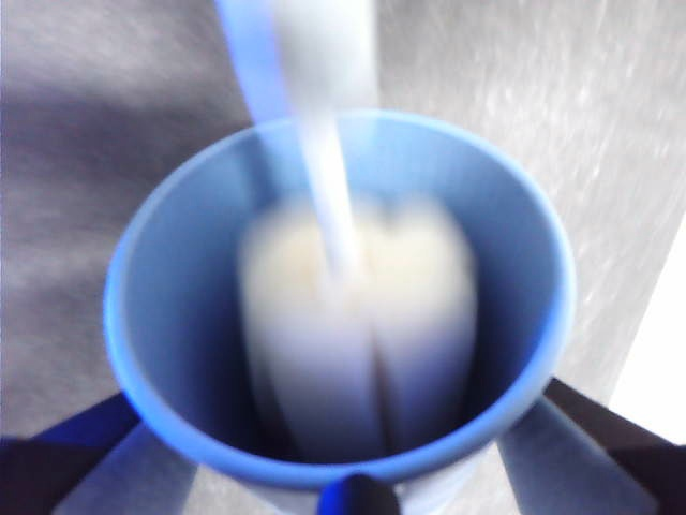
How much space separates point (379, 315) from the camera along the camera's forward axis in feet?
0.33

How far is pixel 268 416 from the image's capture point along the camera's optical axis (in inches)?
4.35

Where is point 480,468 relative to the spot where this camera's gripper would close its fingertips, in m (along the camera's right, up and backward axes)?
(0.113, -0.161, -0.293)

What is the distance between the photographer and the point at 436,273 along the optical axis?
106 millimetres

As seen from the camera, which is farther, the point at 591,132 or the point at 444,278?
the point at 591,132

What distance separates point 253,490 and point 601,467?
0.05 m

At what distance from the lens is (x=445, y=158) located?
0.339 feet

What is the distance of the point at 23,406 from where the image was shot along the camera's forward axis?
131 millimetres

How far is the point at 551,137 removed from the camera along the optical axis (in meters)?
0.29

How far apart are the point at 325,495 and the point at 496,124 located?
223mm

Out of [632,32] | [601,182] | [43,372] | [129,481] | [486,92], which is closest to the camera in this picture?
[129,481]

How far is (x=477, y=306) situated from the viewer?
0.361 feet

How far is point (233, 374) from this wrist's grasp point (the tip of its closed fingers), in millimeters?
34

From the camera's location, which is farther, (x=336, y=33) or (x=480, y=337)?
(x=336, y=33)

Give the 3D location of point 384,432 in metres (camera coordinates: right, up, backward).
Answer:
(0.006, -0.034, -0.094)

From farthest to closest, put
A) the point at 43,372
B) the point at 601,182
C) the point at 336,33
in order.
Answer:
1. the point at 601,182
2. the point at 336,33
3. the point at 43,372

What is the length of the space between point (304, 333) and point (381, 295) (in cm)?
1.8

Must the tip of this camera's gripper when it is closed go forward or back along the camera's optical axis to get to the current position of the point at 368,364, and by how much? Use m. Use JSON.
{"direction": "back", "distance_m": 0.037}

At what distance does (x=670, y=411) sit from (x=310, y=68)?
0.78 meters

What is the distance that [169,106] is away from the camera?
0.13 m

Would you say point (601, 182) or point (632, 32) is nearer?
point (632, 32)

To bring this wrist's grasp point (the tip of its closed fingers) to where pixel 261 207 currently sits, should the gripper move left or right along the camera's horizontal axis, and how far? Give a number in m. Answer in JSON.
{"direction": "left", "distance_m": 0.021}

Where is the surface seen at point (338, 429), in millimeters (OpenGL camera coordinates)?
(-3, -34, -95)

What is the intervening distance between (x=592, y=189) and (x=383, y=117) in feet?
1.07

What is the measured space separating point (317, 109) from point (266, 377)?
5.9 cm

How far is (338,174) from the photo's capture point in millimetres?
108

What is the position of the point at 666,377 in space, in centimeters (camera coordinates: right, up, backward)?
(44.0, -17.0, -67.9)
